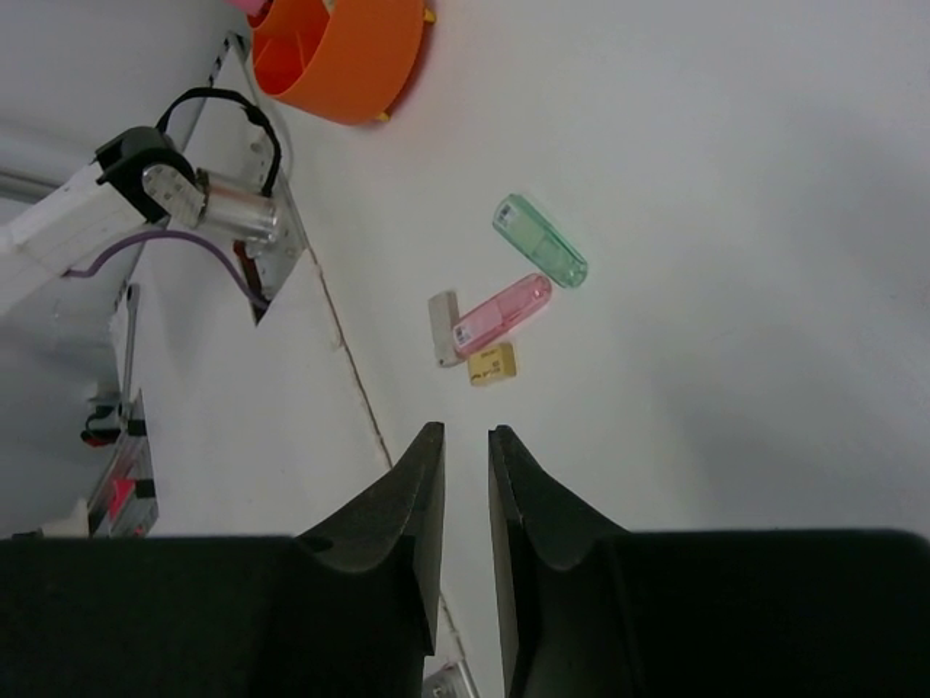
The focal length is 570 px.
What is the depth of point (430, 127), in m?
0.466
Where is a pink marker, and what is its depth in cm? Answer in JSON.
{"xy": [520, 298], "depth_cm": 37.2}
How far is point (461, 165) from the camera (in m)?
0.436
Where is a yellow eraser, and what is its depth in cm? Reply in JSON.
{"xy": [491, 364], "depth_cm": 38.3}
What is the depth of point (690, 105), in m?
0.310
